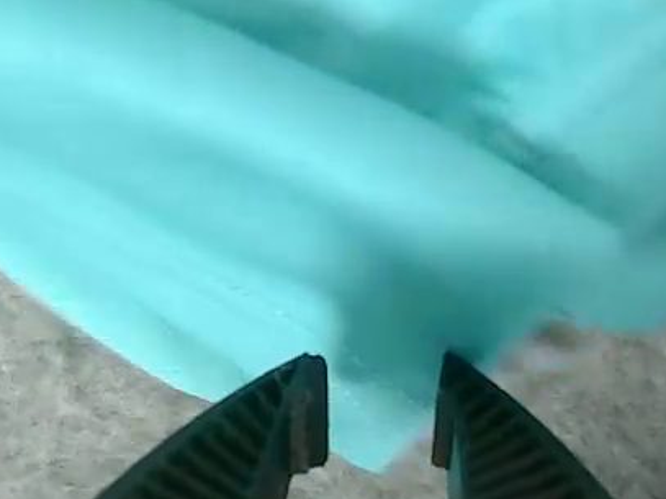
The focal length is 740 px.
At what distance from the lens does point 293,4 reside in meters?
0.131

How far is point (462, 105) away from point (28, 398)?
11.9cm

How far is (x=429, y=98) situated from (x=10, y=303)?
3.99 inches

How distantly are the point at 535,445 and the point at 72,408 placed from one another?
0.378ft

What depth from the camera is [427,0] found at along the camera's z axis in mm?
127

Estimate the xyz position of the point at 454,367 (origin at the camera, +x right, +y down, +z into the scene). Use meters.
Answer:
(0.022, 0.021, 0.130)

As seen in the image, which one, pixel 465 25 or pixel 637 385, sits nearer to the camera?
pixel 465 25

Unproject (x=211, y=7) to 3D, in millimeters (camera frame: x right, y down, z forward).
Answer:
(-21, -43, 133)

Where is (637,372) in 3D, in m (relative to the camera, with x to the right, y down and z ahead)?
(0.070, 0.028, 0.165)

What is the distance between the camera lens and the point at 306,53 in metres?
0.134

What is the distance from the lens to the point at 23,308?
16.7 centimetres

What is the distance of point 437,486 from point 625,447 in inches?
1.83

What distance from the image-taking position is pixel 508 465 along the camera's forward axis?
0.101 metres

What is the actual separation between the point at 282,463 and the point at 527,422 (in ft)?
0.124

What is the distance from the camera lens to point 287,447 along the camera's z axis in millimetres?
115

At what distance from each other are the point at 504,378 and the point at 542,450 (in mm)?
66

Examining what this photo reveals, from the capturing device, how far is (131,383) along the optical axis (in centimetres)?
17.3

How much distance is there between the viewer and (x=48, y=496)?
187 mm

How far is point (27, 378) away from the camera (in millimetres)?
174

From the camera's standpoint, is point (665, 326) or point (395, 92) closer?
point (395, 92)
